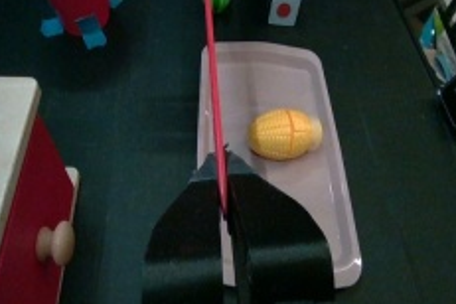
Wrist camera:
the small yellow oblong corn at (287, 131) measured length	7.8 centimeters
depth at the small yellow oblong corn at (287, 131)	30.3 centimeters
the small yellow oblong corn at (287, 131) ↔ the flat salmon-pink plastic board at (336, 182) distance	6.8 centimeters
